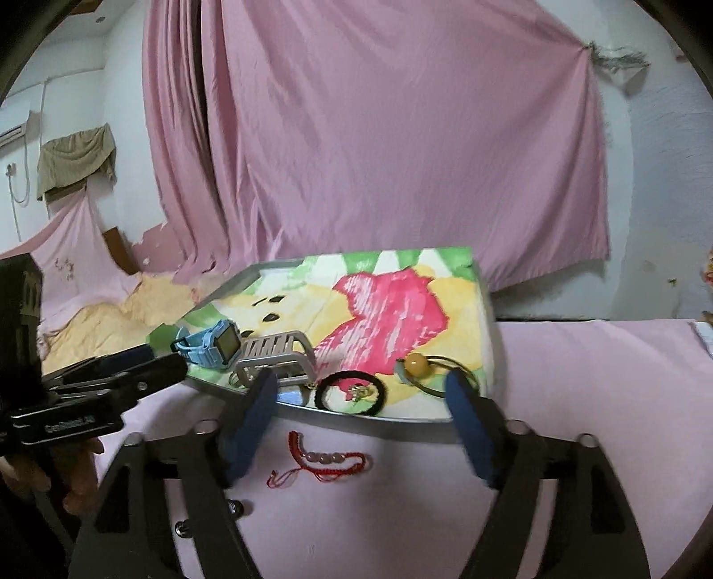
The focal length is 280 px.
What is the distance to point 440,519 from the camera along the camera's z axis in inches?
4.43

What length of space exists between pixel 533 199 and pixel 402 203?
1.509 feet

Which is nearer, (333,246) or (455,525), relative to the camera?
(455,525)

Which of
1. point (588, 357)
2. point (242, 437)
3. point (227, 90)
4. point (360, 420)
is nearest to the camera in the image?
point (242, 437)

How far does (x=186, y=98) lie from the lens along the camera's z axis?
0.880 meters

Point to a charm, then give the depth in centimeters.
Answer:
[352,392], 20.7 centimeters

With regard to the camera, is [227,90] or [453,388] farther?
[227,90]

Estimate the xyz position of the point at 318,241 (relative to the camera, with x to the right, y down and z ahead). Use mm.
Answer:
(-141, -209, 946)

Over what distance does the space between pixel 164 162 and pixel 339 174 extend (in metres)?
1.212

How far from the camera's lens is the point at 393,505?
0.411ft

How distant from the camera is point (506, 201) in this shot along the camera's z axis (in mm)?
785

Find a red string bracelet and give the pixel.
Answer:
(327, 458)

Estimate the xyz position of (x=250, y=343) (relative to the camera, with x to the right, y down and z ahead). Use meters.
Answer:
(-0.084, 0.033, 0.199)

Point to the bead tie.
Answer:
[423,365]

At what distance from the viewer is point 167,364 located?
12.8cm

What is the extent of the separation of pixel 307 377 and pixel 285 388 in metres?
0.022

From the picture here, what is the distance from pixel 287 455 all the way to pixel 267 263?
32.8 cm

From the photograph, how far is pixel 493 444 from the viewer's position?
0.065 metres

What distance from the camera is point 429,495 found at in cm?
12.7

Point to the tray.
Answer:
(401, 420)

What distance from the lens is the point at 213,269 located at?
137.3 centimetres
